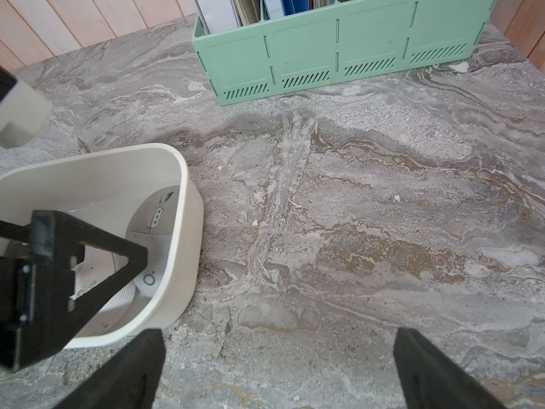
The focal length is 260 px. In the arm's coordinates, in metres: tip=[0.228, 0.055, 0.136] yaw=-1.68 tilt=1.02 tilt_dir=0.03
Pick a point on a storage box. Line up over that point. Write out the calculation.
Storage box: pixel (415, 26)
Where the gripper would land: (316, 353)
Offset right in the image ≈ 0.135 m
Offset up in the image ≈ 0.294 m
Image right, in the arm's axes = (cos(yaw), sin(yaw)) = (cos(-1.68), sin(-1.68)) = (-0.109, -0.994)
Image up, in the arm's axes = (-sin(yaw), cos(yaw)) = (0.994, -0.109)
Move = offset right × image right + offset up × image up = 0.135 × (-0.109, -0.994) + 0.294 × (0.994, -0.109) = (0.278, -0.166) m
New position = tip + move = (0.228, 0.055) + (0.278, -0.166) = (0.506, -0.111) m
Length of the move = √(0.278² + (-0.166)²) = 0.324 m
Lined up to begin with (within 0.02 m)? 0.324 ≥ 0.02, so no
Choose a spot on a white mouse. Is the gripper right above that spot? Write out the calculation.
White mouse: pixel (149, 230)
Where the gripper would land: (316, 353)
Offset right in the image ≈ -0.144 m
Offset up in the image ≈ 0.091 m
Image right, in the arm's axes = (cos(yaw), sin(yaw)) = (cos(-1.68), sin(-1.68)) = (-0.109, -0.994)
Image up, in the arm's axes = (-sin(yaw), cos(yaw)) = (0.994, -0.109)
Move = offset right × image right + offset up × image up = -0.144 × (-0.109, -0.994) + 0.091 × (0.994, -0.109) = (0.106, 0.133) m
New position = tip + move = (0.228, 0.055) + (0.106, 0.133) = (0.334, 0.188) m
Length of the move = √(0.106² + 0.133²) = 0.170 m
Lined up (within 0.02 m)? 0.170 ≥ 0.02, so no
